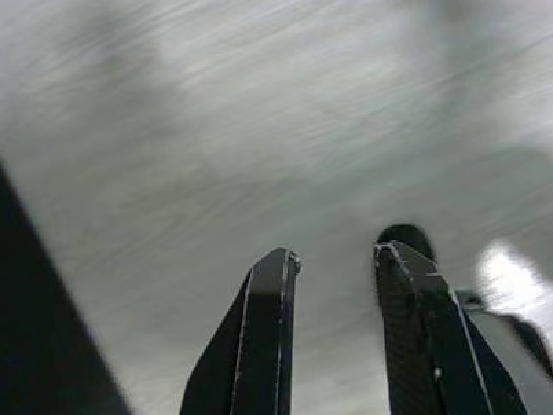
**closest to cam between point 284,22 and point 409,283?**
point 409,283

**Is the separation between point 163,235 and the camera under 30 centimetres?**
nope

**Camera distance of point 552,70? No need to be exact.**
about 60 centimetres

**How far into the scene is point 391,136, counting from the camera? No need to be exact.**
about 63 centimetres

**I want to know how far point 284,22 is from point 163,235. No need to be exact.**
about 29 centimetres

